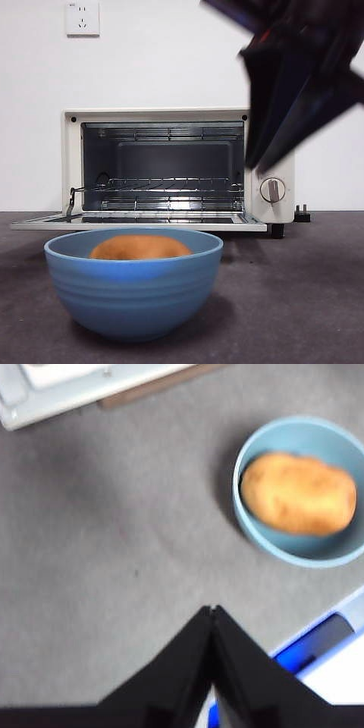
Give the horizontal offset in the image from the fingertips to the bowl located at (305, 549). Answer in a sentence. Measured left/right from the fingertips, the bowl located at (305, 549) sits 76 millimeters to the right.
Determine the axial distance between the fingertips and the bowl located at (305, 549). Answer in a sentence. Along the gripper's pointing direction, the bowl located at (305, 549) lies ahead of the fingertips by 226 millimeters.
